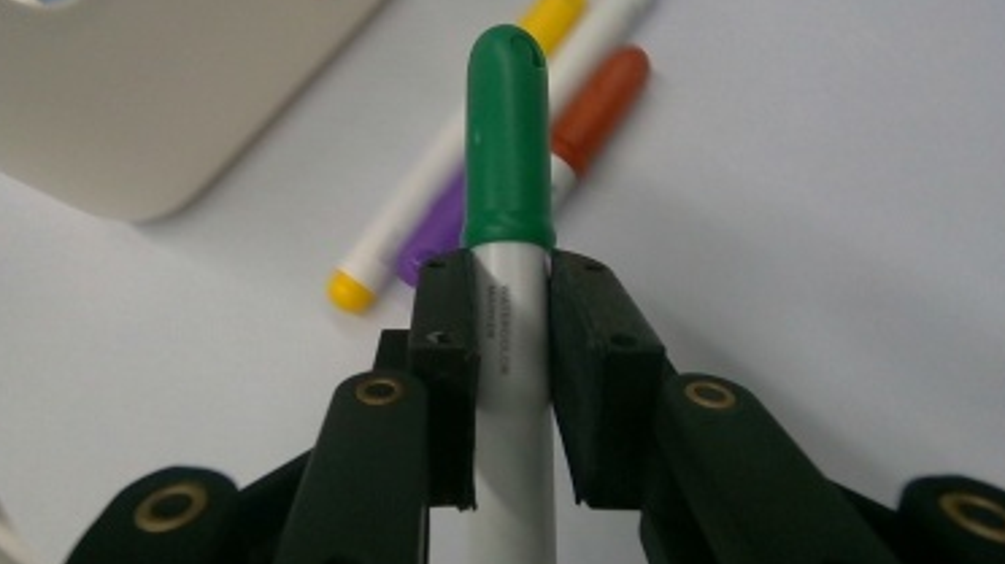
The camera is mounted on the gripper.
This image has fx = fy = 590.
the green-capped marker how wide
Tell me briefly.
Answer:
1.7 centimeters, roughly.
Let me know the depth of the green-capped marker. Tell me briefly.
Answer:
10.6 centimeters from the camera.
